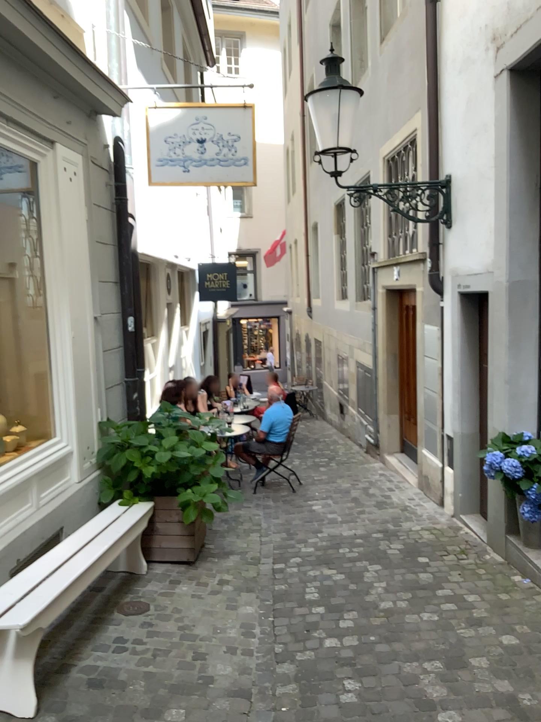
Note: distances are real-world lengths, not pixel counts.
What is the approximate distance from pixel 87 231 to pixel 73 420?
4.44 feet

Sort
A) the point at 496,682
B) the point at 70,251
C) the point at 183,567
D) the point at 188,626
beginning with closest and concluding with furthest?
1. the point at 496,682
2. the point at 188,626
3. the point at 70,251
4. the point at 183,567

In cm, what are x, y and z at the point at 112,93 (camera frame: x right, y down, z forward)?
(-111, -186, 424)

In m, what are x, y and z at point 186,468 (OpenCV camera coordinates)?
(-0.66, 0.84, 4.64)

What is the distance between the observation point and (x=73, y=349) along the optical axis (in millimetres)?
4152

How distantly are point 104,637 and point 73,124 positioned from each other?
10.7 ft

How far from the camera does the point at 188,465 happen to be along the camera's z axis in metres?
4.59

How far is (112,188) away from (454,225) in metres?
2.79

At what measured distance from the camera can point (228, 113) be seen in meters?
4.62

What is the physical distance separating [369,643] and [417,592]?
2.33ft

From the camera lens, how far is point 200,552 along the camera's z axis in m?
4.57

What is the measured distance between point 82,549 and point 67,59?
9.29ft

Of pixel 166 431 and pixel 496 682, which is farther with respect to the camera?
pixel 166 431

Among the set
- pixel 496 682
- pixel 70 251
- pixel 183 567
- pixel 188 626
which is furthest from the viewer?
pixel 183 567

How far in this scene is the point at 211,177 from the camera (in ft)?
15.3

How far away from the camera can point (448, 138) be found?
4977 mm

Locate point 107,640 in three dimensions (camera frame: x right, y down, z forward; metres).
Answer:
(-0.88, 1.51, 3.24)

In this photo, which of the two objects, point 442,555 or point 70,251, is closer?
point 70,251

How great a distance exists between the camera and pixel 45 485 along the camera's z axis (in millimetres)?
3730

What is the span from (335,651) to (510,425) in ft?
6.71

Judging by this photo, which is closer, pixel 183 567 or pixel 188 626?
pixel 188 626

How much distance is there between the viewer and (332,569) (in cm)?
425

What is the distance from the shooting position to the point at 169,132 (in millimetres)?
4625
